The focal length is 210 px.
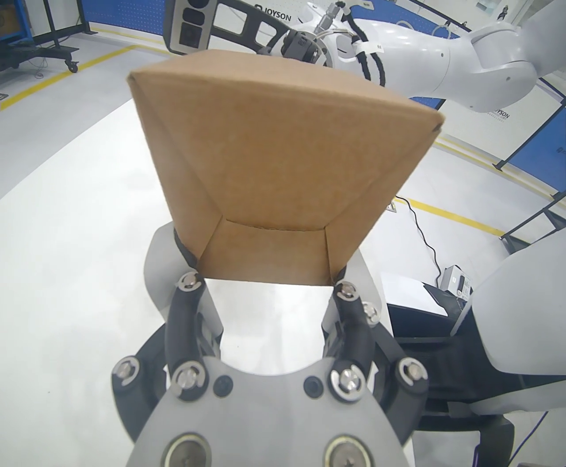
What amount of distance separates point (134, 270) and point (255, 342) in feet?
0.575

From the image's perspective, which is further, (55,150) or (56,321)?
(55,150)

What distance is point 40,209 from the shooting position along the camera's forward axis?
0.887 feet

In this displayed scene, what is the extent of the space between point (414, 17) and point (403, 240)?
2.371 metres

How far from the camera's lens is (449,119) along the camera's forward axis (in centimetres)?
262.9

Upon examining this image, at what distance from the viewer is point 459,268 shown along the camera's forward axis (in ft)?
4.246

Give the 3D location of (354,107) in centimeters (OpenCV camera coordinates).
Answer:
(2.2, -3.4, 5.4)

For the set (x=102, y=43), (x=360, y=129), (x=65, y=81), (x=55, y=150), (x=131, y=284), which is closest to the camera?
(x=360, y=129)

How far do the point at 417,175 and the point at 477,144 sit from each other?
1.852 m

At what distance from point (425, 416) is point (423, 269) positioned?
967 mm

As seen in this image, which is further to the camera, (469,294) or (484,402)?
(469,294)

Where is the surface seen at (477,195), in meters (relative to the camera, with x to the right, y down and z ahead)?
(2.146, -0.437, 2.072)

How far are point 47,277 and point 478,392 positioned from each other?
2.913ft

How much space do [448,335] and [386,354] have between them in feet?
2.629

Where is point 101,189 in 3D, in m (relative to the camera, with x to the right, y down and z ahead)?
(-0.262, -0.073, 0.317)

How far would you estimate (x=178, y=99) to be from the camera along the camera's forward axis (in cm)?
5.4

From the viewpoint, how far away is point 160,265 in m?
0.097

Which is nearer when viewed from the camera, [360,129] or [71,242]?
[360,129]

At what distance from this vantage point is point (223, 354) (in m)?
0.235

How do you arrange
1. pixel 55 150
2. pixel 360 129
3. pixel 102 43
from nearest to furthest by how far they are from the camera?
pixel 360 129 < pixel 55 150 < pixel 102 43

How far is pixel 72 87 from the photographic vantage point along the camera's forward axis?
150.7 centimetres

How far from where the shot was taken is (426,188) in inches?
74.80

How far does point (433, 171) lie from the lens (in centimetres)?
212.7
